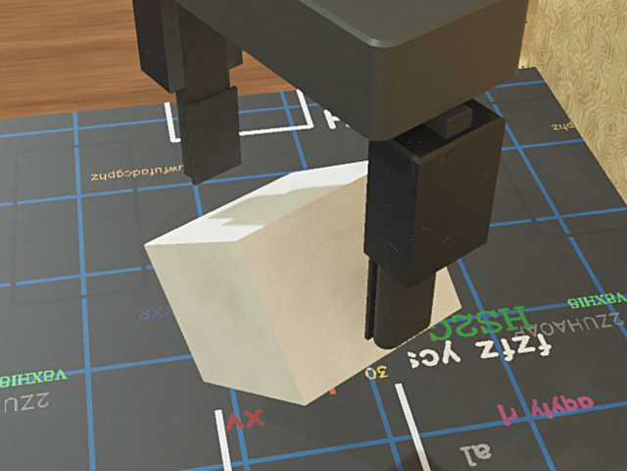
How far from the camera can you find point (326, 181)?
348 mm

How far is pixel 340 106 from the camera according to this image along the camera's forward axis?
0.245 meters

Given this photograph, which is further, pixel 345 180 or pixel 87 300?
pixel 87 300

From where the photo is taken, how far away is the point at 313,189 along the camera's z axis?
34.1 cm

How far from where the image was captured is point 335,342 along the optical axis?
12.68 inches

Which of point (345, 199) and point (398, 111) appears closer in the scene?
point (398, 111)

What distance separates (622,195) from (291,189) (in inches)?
9.08

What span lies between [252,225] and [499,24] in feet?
0.359

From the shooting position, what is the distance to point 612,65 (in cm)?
51.5

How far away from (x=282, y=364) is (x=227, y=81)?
0.103 meters

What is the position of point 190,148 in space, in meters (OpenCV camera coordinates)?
(-0.043, -0.030, 0.360)

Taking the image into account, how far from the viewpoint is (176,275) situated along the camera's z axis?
35.7 centimetres

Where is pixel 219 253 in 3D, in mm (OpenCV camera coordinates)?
(-29, 6, 319)

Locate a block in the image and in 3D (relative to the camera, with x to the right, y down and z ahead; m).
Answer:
(279, 286), at (-0.010, 0.015, 0.313)

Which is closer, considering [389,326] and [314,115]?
[389,326]

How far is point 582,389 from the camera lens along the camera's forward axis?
0.428 metres

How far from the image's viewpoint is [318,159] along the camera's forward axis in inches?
21.32

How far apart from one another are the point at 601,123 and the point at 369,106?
0.331m
